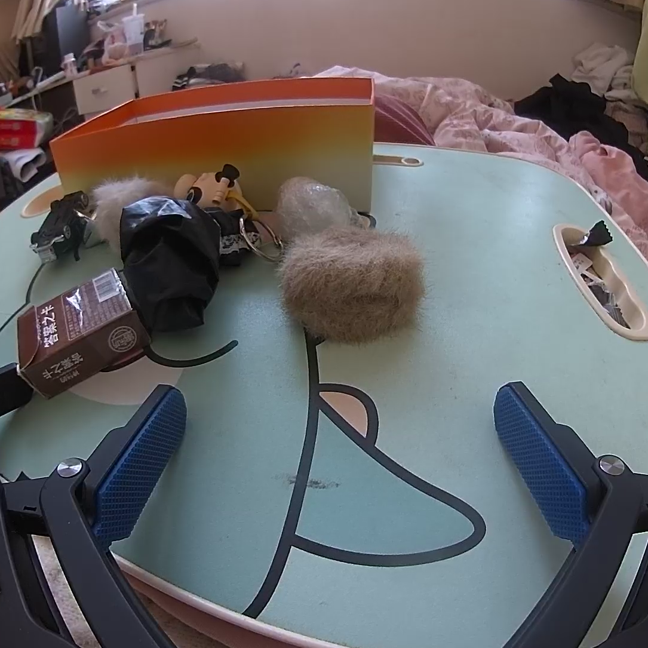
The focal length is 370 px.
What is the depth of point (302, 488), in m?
0.094
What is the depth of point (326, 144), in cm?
19.5
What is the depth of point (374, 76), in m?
0.690
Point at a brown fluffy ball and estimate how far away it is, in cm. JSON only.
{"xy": [351, 283], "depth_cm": 12.8}
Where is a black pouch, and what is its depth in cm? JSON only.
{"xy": [168, 238], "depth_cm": 12.5}
